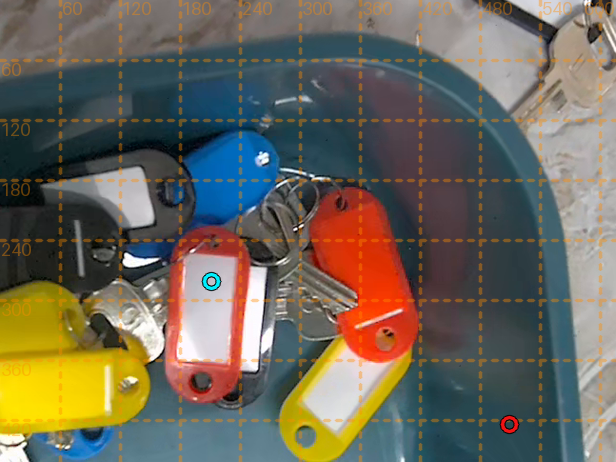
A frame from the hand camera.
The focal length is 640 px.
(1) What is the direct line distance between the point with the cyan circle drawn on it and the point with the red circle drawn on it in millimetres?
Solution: About 80 mm, straight-line.
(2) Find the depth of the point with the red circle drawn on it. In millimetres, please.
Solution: Looks like 155 mm.
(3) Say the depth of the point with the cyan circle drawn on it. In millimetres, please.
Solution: The depth is 168 mm.
